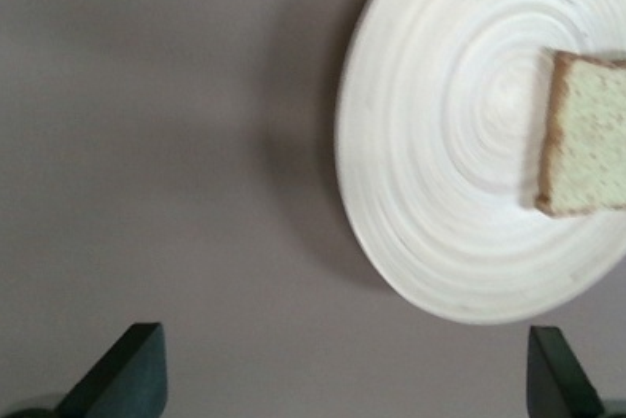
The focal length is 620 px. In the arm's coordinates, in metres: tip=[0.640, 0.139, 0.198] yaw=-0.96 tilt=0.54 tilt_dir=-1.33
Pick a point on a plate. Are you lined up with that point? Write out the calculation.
Plate: at (475, 107)
Spot straight below the gripper: (184, 159)
Offset right in the picture ≈ 0.189 m
Offset up in the picture ≈ 0.007 m
Picture right, in the arm's axes = (cos(yaw), sin(yaw)) = (cos(-0.96), sin(-0.96)) = (0.574, -0.819)
Picture up, in the arm's axes = (-sin(yaw), cos(yaw)) = (0.819, 0.574)
Move = offset right × picture right + offset up × picture up = 0.189 × (0.574, -0.819) + 0.007 × (0.819, 0.574) = (0.114, -0.151) m
New position = tip + move = (0.640, 0.139) + (0.114, -0.151) = (0.754, -0.012) m
Distance to move = √(0.114² + (-0.151)²) = 0.189 m
Lined up (within 0.02 m)? 0.189 ≥ 0.02, so no
